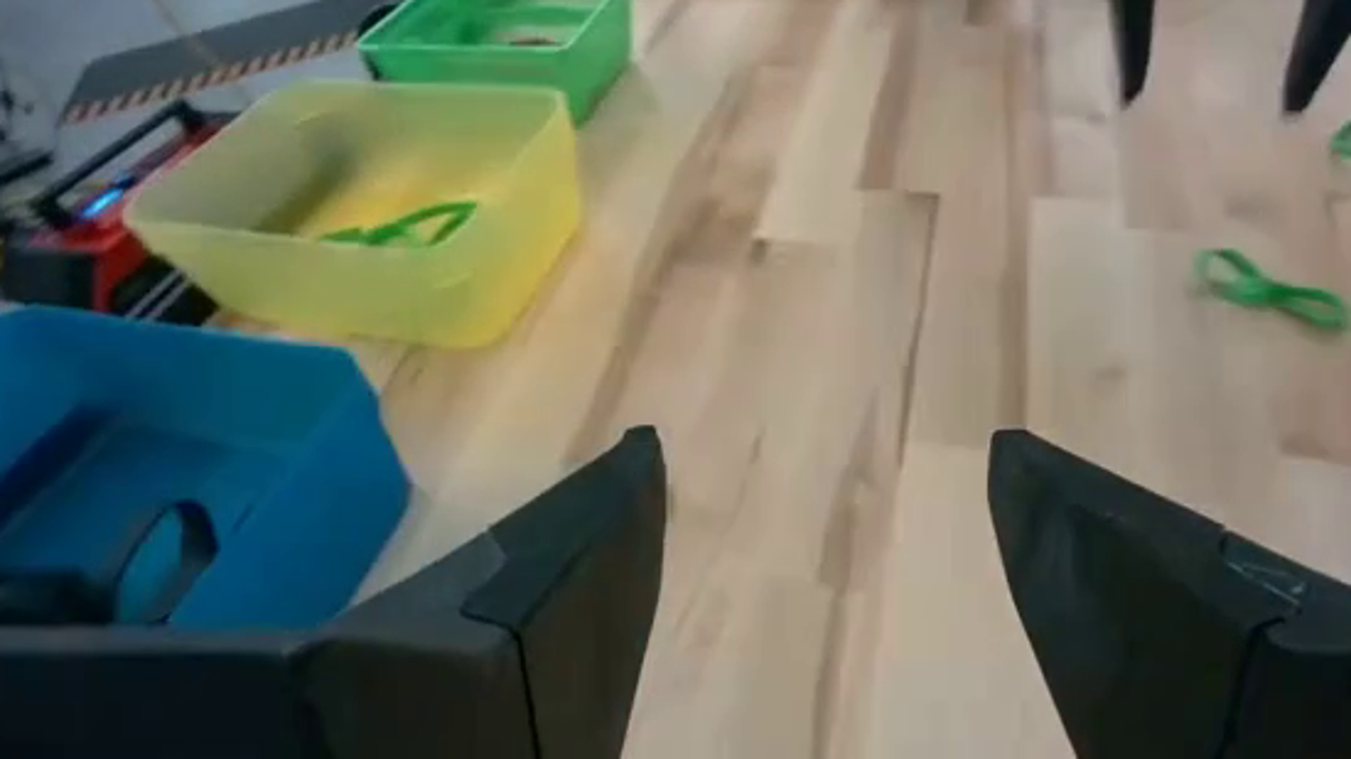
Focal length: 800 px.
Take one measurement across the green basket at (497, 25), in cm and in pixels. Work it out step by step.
Real span ≈ 16.6 cm
Edge pixels: (359, 45), (630, 45)
Span in the image = 630 - 359 = 271 px
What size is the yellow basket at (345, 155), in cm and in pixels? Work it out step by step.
Real span ≈ 20.5 cm
Edge pixels: (131, 202), (578, 220)
Span in the image = sqrt((578 - 131)^2 + (220 - 202)^2) = 447 px
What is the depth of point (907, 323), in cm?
34.4
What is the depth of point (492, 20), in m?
0.57
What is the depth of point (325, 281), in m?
0.35
